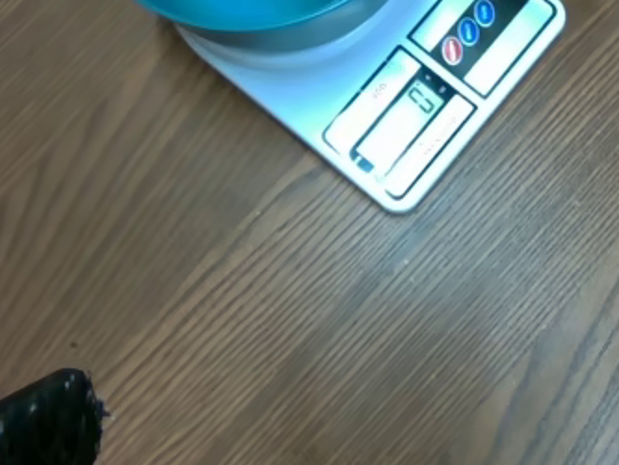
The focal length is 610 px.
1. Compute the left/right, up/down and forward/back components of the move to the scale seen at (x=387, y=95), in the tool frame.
0.003 m left; 0.025 m down; 0.246 m forward
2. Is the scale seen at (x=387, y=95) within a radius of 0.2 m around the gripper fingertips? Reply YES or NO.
NO
